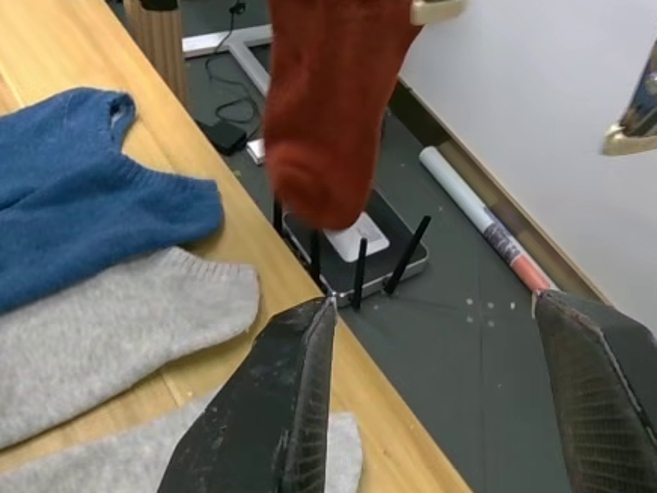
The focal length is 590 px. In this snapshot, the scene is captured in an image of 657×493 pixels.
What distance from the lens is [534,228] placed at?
1.149 meters

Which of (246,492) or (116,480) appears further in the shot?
(116,480)

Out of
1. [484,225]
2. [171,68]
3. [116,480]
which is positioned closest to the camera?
[116,480]

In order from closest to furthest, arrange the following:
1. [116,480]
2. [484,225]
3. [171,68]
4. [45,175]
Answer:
[116,480], [45,175], [171,68], [484,225]

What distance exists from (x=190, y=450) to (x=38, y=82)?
0.508 metres

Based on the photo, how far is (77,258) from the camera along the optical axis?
35.8 cm

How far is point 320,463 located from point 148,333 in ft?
0.908

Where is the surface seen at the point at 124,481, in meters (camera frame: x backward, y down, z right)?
(-0.293, 0.114, -0.098)

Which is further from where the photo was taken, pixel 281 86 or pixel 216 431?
pixel 281 86

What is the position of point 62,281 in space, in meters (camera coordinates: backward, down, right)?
(-0.352, 0.020, -0.152)

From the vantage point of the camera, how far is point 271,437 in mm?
65

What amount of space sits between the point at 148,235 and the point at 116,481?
147 mm

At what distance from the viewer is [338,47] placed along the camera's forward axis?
31.3 cm

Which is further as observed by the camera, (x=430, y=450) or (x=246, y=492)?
(x=430, y=450)

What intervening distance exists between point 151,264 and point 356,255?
0.748 m

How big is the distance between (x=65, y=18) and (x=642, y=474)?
0.615 meters

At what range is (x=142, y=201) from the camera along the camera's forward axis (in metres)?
0.394

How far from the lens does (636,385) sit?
0.064 m

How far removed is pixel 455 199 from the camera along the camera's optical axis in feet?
4.159

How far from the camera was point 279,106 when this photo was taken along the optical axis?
0.369 m

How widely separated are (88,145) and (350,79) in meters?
0.208

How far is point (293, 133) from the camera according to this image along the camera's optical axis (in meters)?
0.377

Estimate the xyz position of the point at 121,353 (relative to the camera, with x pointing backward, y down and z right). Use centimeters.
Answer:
(-33.2, 5.8, -11.3)
